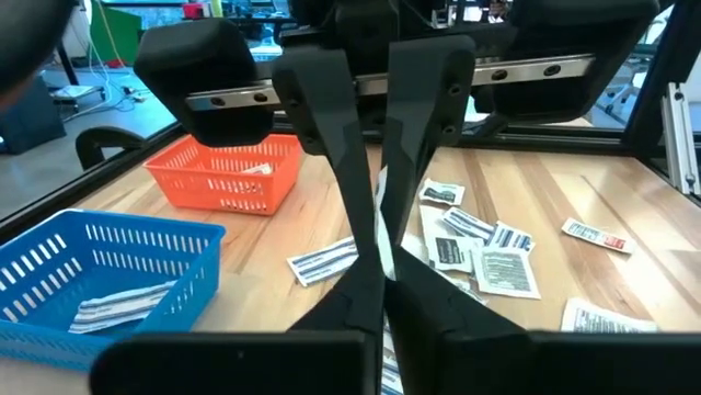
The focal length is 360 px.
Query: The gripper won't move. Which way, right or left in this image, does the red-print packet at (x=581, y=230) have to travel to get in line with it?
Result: Left.
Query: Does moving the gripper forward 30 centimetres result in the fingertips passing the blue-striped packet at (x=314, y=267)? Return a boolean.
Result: True
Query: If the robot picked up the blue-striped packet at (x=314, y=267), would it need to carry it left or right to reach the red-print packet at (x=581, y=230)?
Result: Right.
